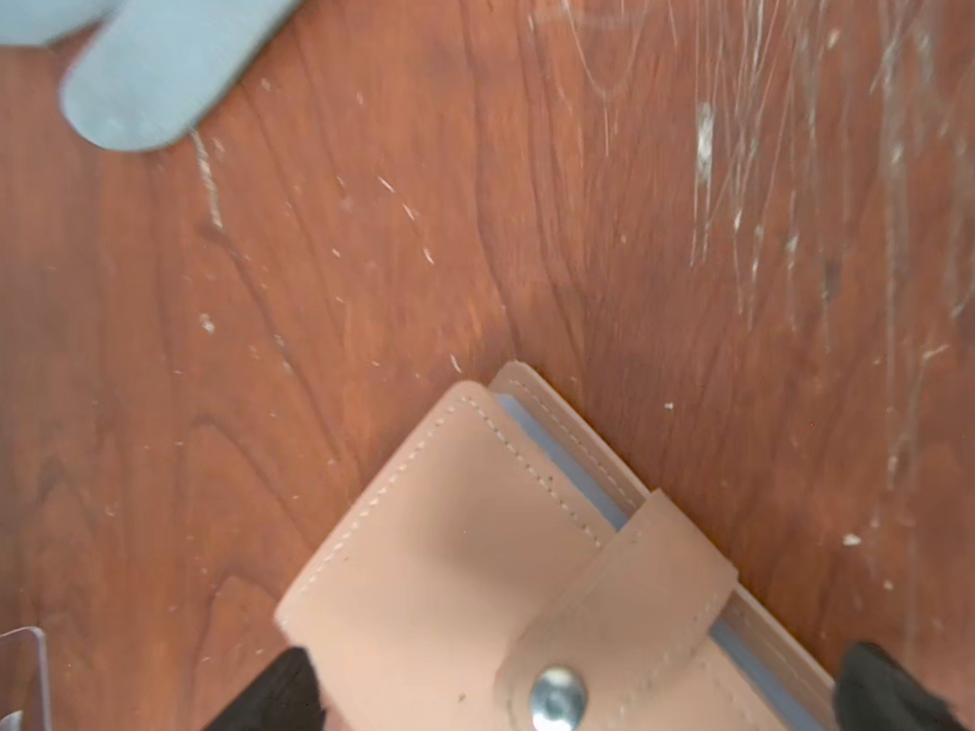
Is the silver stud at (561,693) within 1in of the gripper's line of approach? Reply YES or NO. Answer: YES.
